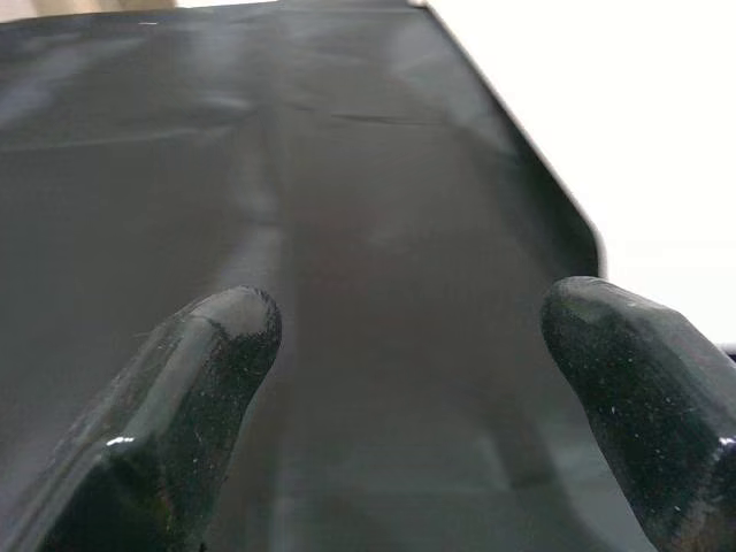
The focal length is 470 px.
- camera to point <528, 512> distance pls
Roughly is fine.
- 12 centimeters.
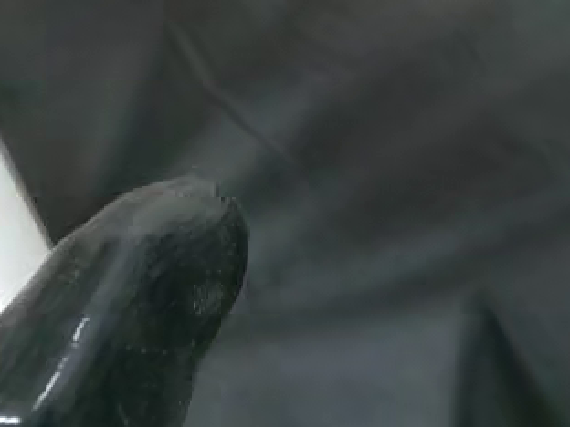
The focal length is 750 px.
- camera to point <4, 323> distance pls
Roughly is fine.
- 7 centimeters.
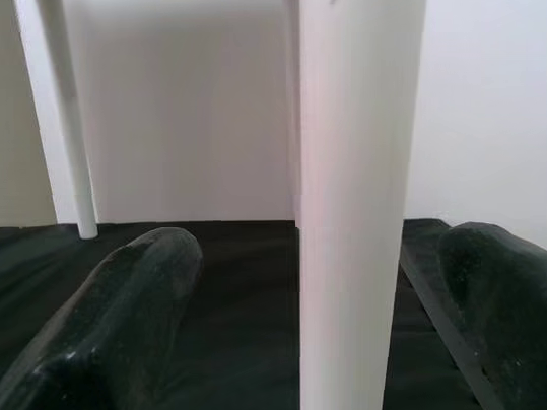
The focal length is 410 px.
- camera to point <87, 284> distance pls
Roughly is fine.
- 7 centimeters.
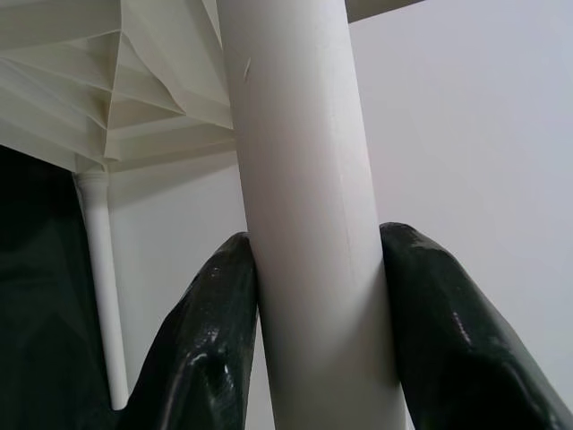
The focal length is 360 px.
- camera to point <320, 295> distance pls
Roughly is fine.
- 7 centimeters.
